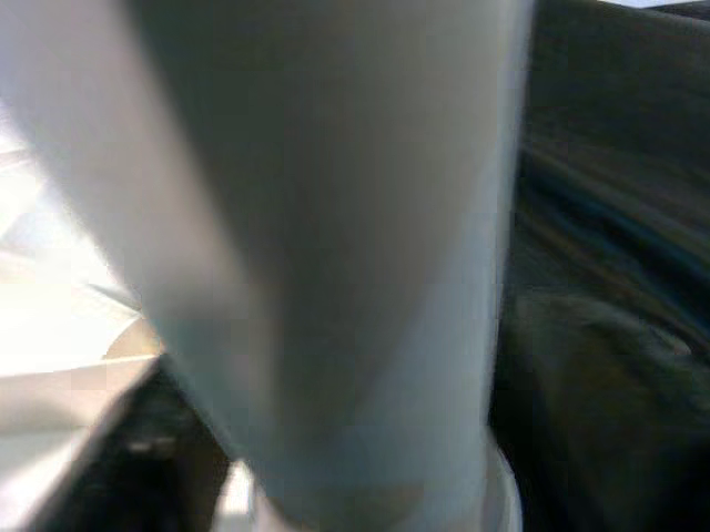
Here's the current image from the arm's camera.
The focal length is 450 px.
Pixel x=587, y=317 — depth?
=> Around 7.5 cm.
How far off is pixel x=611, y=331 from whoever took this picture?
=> I'd say 7.1 cm.
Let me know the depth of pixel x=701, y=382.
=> 6.0 cm from the camera.
